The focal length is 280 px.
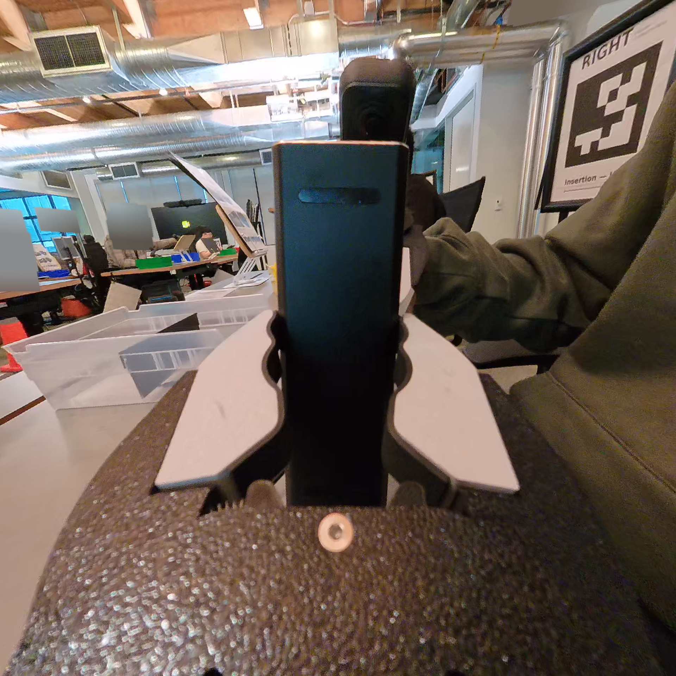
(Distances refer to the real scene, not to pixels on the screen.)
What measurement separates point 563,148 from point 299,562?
2.983 feet

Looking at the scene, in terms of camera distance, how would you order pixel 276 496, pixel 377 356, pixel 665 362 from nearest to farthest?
pixel 276 496 → pixel 377 356 → pixel 665 362

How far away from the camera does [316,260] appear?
106mm

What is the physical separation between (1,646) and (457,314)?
0.405 m

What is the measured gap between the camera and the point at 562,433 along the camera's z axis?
26.1 centimetres

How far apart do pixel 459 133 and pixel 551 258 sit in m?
4.987

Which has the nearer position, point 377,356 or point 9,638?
point 377,356

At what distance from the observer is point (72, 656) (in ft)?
0.123

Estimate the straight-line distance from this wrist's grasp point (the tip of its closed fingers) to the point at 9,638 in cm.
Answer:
25.8

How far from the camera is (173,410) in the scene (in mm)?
77

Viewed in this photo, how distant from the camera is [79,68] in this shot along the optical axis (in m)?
2.708

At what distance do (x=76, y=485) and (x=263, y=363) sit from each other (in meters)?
0.306

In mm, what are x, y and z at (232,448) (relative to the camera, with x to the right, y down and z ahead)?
(-25, 26, 67)

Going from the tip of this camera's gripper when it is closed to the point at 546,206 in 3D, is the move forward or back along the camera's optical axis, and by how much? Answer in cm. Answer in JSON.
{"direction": "forward", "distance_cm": 55.8}

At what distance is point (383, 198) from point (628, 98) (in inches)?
29.40

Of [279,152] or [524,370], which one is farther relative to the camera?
[524,370]

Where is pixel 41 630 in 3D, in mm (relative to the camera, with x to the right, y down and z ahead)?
(-44, 43, 42)

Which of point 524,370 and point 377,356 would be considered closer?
point 377,356

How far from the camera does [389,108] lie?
172mm

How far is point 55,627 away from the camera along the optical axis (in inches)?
1.65

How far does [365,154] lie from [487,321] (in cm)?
28.2

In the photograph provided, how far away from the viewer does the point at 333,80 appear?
3.720 m

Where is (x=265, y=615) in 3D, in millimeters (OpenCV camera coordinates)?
(-10, 39, 40)

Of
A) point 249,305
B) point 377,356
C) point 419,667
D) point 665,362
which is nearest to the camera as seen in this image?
point 419,667

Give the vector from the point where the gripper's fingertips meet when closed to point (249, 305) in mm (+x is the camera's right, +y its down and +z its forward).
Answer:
(-168, -51, 396)

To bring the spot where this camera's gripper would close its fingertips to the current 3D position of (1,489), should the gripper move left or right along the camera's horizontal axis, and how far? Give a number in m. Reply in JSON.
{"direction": "left", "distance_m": 0.317}

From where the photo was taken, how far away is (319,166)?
0.096 meters
